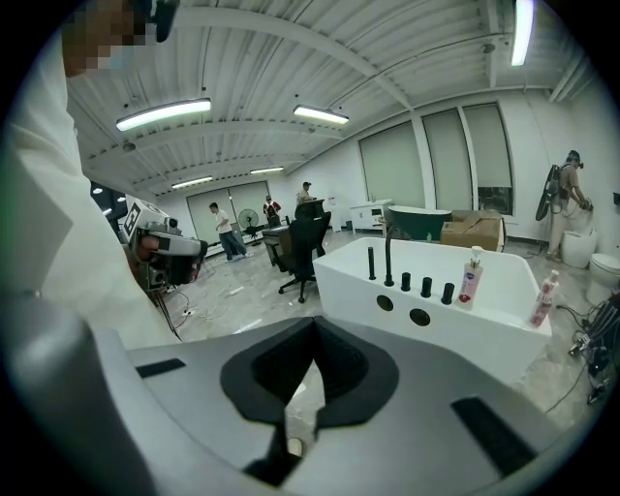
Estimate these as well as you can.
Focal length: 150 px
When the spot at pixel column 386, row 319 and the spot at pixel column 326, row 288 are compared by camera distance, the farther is the spot at pixel column 326, row 288.
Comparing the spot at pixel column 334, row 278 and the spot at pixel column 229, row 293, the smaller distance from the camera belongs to the spot at pixel column 334, row 278.
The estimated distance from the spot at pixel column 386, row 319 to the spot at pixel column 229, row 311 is 5.9 ft.
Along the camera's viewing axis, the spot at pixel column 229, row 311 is 5.5 ft out.
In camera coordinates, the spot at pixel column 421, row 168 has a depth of 8.0 ft.
